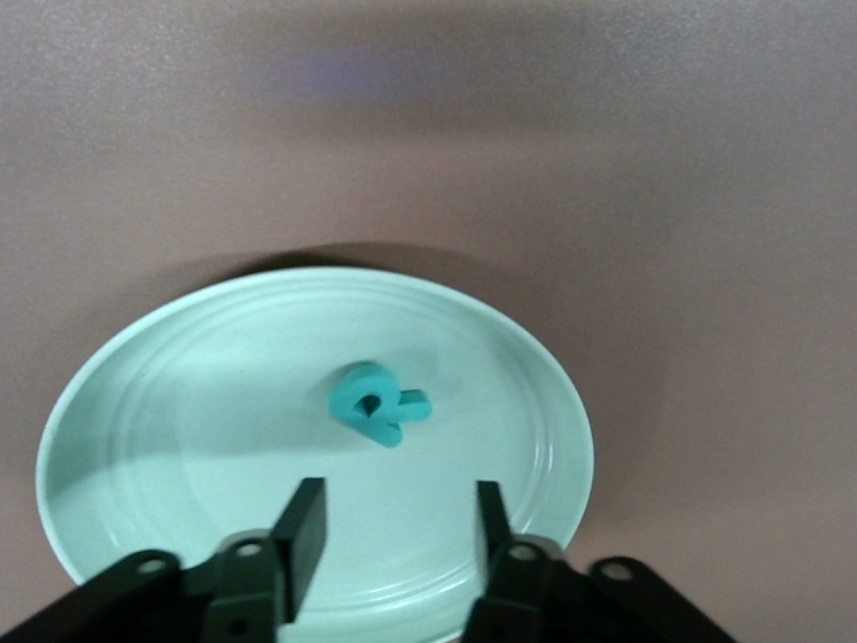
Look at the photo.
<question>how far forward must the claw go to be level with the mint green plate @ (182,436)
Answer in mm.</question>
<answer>33 millimetres</answer>
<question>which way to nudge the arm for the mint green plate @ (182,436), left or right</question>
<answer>left</answer>
